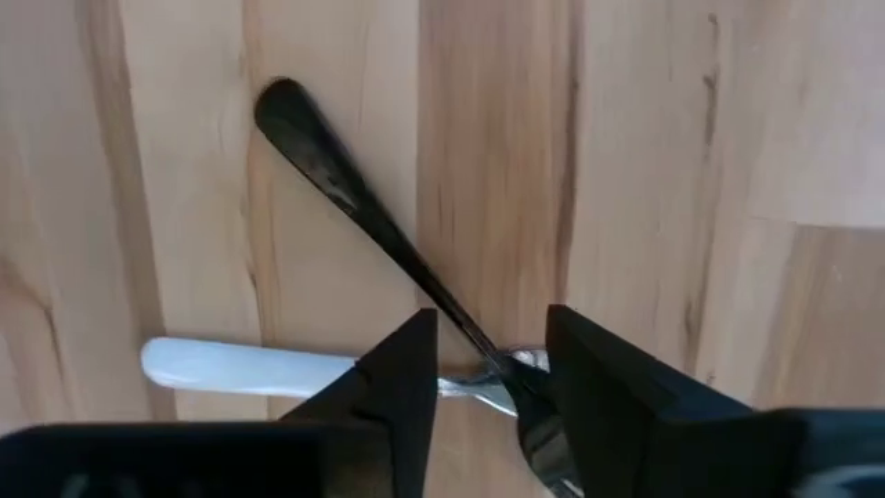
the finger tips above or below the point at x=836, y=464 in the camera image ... Above
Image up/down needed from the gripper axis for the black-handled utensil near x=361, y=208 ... Up
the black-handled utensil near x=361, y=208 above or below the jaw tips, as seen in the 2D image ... Above
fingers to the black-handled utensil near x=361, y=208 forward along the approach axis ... 26 millimetres
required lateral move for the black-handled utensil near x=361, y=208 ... Left
